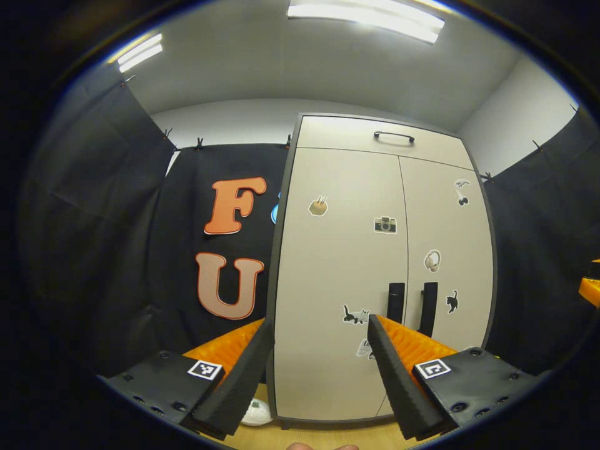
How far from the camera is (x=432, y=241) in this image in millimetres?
350

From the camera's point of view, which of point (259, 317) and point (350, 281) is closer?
point (350, 281)

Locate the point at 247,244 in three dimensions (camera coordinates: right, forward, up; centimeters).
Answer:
(-22.6, 82.7, -9.1)

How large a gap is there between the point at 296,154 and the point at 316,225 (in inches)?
8.51

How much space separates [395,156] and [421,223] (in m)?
0.208

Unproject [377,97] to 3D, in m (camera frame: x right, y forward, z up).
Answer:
(0.917, 1.895, 1.833)

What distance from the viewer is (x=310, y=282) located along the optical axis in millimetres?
361

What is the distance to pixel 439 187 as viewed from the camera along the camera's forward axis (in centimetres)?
39.0

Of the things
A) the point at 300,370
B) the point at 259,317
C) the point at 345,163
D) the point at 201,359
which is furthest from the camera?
the point at 259,317

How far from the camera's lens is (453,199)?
14.74 inches

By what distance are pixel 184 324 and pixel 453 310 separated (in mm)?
1050

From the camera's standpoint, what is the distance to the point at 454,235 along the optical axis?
34.5cm

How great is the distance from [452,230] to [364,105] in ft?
8.386

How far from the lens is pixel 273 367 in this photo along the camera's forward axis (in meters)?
0.310

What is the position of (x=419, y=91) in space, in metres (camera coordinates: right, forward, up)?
(1.341, 1.515, 1.808)

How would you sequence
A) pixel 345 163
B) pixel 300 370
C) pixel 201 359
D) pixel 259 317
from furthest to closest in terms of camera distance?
pixel 259 317 > pixel 345 163 > pixel 300 370 > pixel 201 359

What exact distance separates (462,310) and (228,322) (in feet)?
2.796

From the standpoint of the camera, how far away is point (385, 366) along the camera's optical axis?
76 millimetres

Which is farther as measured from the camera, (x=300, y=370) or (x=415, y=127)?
(x=415, y=127)

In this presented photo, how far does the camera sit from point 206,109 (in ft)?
6.246

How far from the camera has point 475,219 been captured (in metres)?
0.349

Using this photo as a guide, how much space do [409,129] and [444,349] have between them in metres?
0.630
